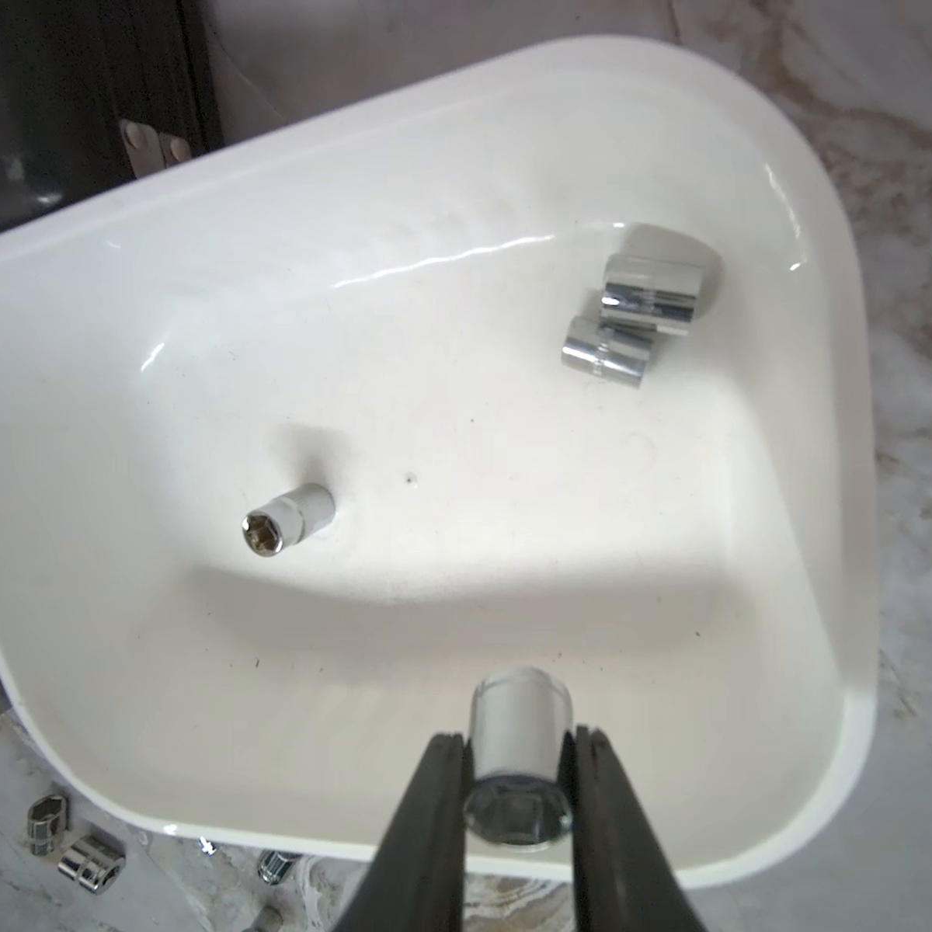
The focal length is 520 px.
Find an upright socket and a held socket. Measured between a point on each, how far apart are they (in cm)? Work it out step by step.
Upright socket: at (285, 522), depth ≈ 17.0 cm
Held socket: at (518, 716), depth ≈ 9.0 cm
Difference across the image ≈ 8.0 cm
Depth difference = 17.0 − 9.0 = 8.0 cm
Straight-line distance = √(difference across the image² + depth difference²) = √(8.0² + 8.0²) = 11.3 cm
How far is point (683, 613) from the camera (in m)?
0.17
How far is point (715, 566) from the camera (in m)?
0.16
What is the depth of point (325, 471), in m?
0.19
